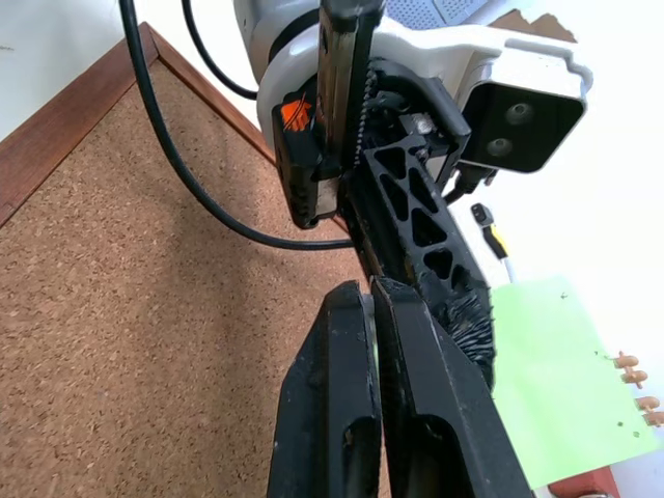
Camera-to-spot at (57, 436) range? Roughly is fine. The camera is 12 cm from the spot at (57, 436).
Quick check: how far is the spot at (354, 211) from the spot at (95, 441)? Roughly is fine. roughly 11 cm
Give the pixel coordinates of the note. (551, 383)
